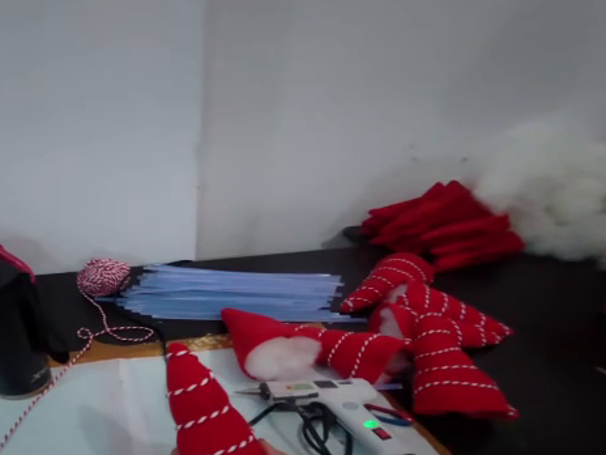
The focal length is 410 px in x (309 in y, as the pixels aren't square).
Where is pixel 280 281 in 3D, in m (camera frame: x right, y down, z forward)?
(-0.031, 0.110, 0.679)

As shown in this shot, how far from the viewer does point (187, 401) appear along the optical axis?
22.9 centimetres

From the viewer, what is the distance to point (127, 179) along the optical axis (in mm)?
618

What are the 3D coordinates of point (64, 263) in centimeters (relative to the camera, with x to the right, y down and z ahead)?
(-38.2, 6.2, 61.4)

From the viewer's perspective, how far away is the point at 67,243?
0.613 meters

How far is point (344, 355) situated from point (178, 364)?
0.265 meters

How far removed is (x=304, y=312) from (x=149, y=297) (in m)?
0.228

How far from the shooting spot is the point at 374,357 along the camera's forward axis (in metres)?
0.454

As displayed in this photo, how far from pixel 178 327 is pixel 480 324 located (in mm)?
386

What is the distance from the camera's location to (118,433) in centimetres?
31.8

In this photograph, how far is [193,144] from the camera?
65.1 centimetres

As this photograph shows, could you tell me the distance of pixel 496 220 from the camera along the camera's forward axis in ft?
2.844

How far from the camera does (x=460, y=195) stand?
89.6 centimetres

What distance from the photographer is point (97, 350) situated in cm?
44.3

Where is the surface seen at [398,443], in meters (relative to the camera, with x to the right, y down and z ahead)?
(0.090, 0.250, 0.363)
